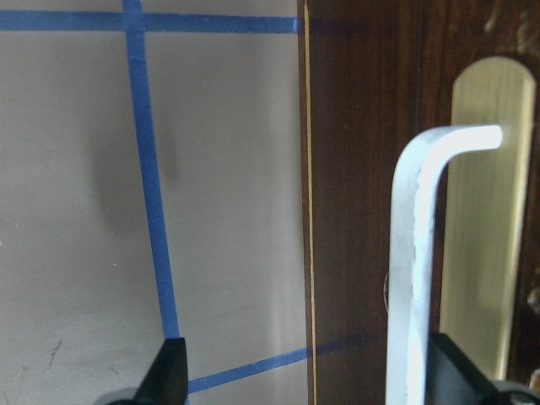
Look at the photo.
Fingertips: closer than 14cm to the pale bent metal handle at (413, 253)? Answer yes or no.
Answer:
yes
Could you work out the full three-part move from my fingertips to the tall brass plate at (489, 210) (centimetres)?
Answer:
right: 5.9cm, up: 5.9cm and back: 2.4cm
I want to know the distance between the gripper fingertips and the drawer at (354, 210). I need it in centimetres.
Answer:
8.5cm
